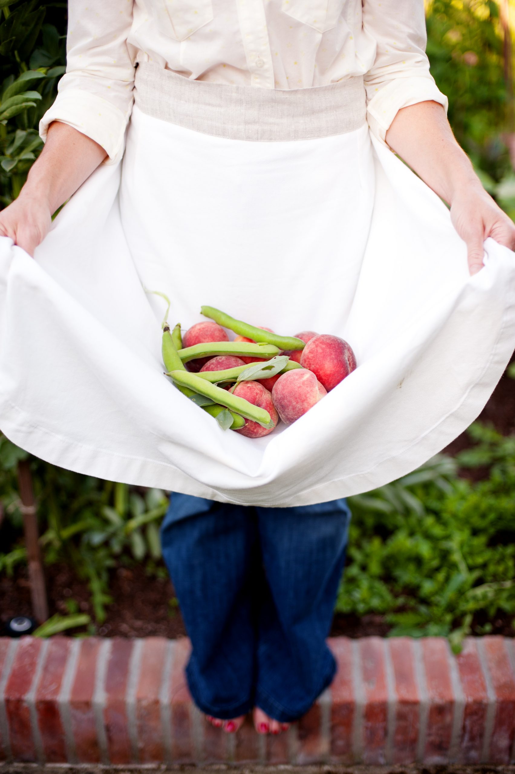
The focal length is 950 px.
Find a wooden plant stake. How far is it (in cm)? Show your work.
Location: (32, 543)
Opposite edges: (22, 461), (41, 622)
Span in pixels = sqrt((41 - 22)**2 + (622 - 461)**2) = 162 px
True span ~ 29.1 cm
Depth = focal length * true span / span in pixels = 950 * 29.1 / 162 = 170.6 cm
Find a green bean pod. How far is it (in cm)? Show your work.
Location: (239, 371)
Opposite edges: (197, 375), (300, 365)
Span in pixels = sqrt((300 - 197)**2 + (375 - 365)**2) = 103 px
True span ~ 13.2 cm
Depth = focal length * true span / span in pixels = 950 * 13.2 / 103 = 121.7 cm
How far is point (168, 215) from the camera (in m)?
1.297
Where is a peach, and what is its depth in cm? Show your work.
Location: (328, 359)
Opposite edges: (308, 341), (348, 375)
Span in pixels = sqrt((348 - 308)**2 + (375 - 341)**2) = 52 px
True span ~ 6.7 cm
Depth = focal length * true span / span in pixels = 950 * 6.7 / 52 = 122.4 cm
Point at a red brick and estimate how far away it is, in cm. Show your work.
Location: (50, 700)
Opposite edges: (50, 762), (57, 637)
Span in pixels = sqrt((57 - 50)**2 + (762 - 637)**2) = 125 px
True span ~ 21.1 cm
Depth = focal length * true span / span in pixels = 950 * 21.1 / 125 = 160.4 cm
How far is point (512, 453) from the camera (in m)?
2.125
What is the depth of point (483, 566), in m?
1.875
